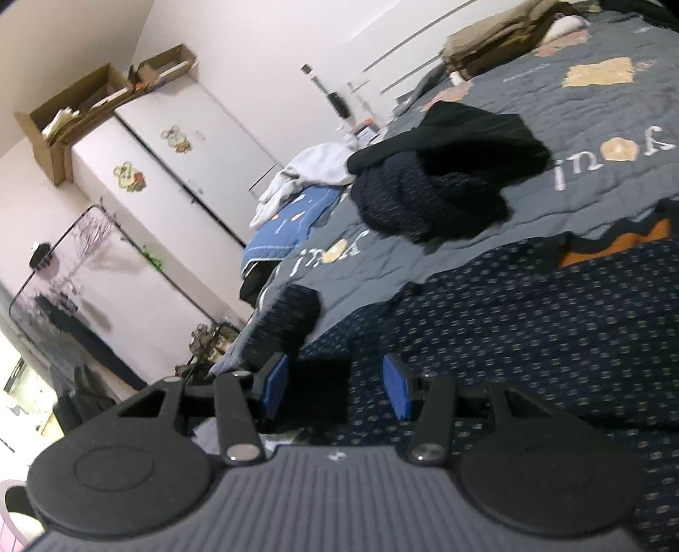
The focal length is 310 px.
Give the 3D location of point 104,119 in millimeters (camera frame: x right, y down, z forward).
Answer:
(-1568, -1127, 1476)

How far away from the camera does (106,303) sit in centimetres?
175.4

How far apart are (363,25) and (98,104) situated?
1.759m

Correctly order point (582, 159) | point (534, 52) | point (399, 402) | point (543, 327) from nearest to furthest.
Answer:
point (399, 402) < point (543, 327) < point (582, 159) < point (534, 52)

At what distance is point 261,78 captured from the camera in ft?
5.903

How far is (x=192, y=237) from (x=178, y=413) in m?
1.999

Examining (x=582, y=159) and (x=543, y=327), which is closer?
(x=543, y=327)

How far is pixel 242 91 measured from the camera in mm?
1924

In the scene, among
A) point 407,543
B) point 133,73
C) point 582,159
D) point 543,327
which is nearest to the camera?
point 407,543

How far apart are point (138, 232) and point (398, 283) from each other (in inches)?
75.75

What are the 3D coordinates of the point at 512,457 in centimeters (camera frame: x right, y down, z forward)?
(3.5, 3.4, 4.9)

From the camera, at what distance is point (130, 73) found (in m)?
1.552

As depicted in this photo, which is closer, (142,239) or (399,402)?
(399,402)

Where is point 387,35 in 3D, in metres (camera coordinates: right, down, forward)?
(0.261, -1.290, 1.236)

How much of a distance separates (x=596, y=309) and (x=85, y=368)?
7.490 feet

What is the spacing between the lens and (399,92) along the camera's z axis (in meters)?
1.469

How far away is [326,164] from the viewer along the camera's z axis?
43.18 inches

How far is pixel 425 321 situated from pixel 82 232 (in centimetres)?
227.0

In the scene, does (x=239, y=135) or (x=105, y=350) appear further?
(x=239, y=135)

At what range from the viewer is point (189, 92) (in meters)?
1.918

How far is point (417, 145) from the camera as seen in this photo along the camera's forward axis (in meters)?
0.395

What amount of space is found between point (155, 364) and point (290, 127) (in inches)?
76.23

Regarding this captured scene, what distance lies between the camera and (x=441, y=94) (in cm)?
108.3
